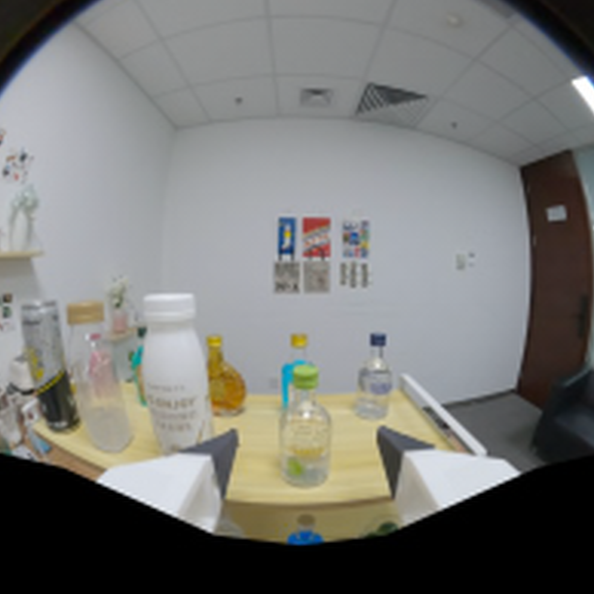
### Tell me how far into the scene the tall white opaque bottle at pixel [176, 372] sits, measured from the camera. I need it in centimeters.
approximately 16.4 cm

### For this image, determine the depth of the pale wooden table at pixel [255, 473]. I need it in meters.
approximately 0.186 m

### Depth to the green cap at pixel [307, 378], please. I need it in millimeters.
approximately 173 mm

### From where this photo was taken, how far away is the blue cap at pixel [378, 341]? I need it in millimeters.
approximately 277 mm

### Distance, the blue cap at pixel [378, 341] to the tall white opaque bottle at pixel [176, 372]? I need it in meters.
approximately 0.204 m

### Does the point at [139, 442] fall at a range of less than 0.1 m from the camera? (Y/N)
N

